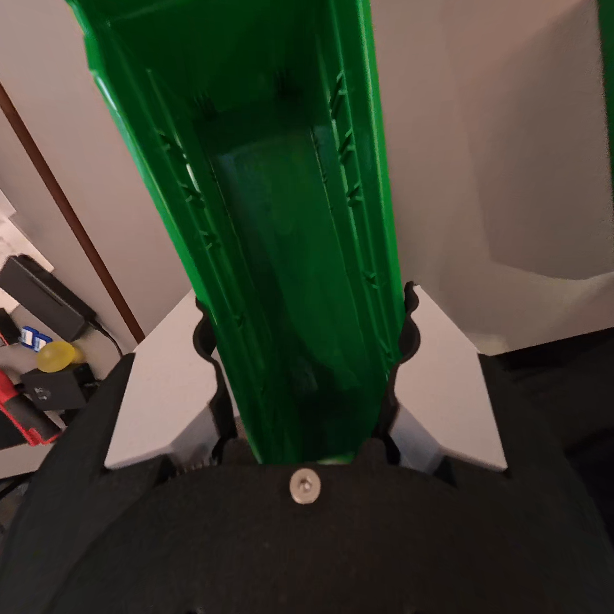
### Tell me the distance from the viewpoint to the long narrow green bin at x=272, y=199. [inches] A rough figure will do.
Approximately 8 inches.

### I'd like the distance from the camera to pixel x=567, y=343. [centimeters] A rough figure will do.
Looks like 34 centimeters.

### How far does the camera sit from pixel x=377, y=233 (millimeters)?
Estimated at 128 millimeters.

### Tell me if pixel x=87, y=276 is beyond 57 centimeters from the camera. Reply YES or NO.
NO.

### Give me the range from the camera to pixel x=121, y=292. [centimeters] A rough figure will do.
Maybe 38 centimeters.

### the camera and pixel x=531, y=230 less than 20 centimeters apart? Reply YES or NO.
NO.

